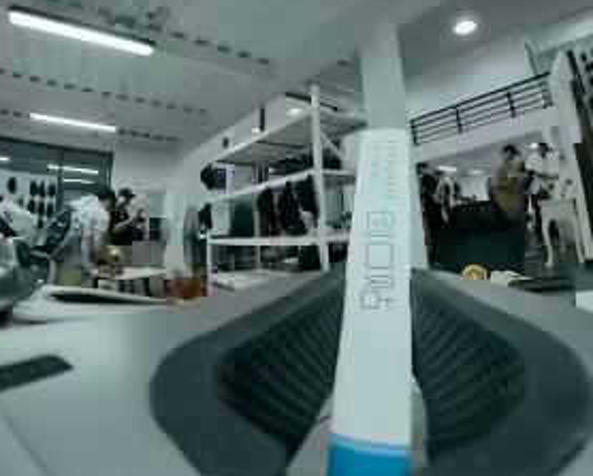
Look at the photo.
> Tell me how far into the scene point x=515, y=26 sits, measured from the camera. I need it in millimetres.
Its depth is about 5036 mm.
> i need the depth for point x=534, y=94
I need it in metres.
Estimated at 5.545 m.
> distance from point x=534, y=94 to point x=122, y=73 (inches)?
My estimate is 313.9 in.
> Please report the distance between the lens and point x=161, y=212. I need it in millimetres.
Its depth is about 6174 mm.
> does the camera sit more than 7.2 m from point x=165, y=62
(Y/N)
N
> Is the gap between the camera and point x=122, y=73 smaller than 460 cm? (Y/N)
Y
